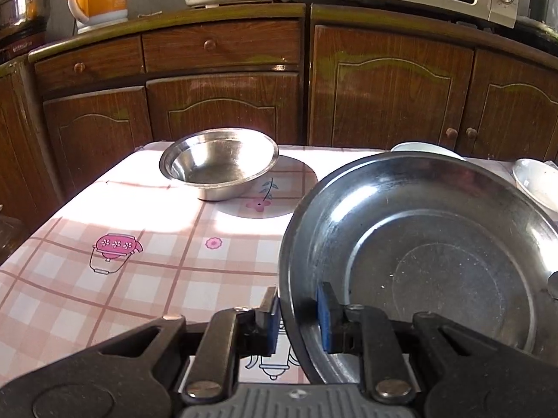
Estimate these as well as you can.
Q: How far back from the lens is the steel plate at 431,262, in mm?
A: 193 millimeters
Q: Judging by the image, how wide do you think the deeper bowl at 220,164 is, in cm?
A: 16 centimeters
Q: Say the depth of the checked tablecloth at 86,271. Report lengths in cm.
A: 31 centimeters
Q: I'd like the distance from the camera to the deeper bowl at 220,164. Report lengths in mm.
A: 478 millimeters
